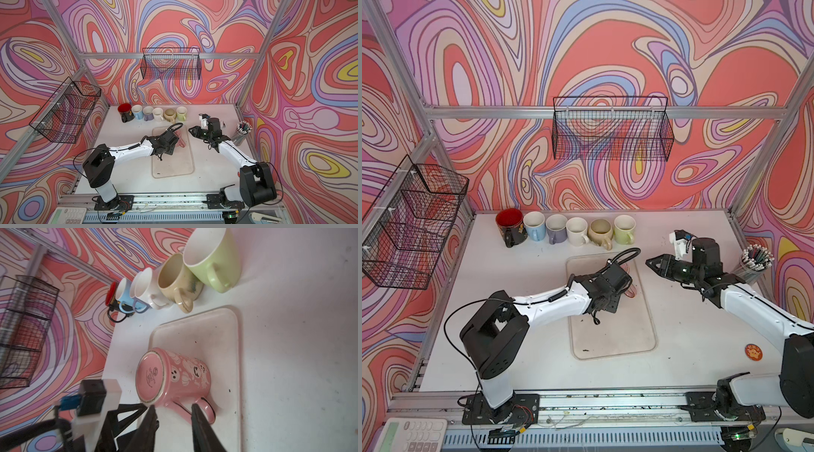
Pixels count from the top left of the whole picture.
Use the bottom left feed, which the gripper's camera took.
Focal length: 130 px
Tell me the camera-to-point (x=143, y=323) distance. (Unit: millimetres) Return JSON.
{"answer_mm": 494}
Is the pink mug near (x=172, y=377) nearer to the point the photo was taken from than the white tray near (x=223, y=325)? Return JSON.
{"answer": true}
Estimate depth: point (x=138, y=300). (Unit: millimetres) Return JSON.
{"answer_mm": 417}
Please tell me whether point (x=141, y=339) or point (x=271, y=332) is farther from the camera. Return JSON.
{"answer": "point (x=141, y=339)"}
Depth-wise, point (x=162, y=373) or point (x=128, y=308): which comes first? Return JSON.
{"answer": "point (x=162, y=373)"}
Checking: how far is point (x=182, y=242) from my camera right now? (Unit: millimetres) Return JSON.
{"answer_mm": 436}
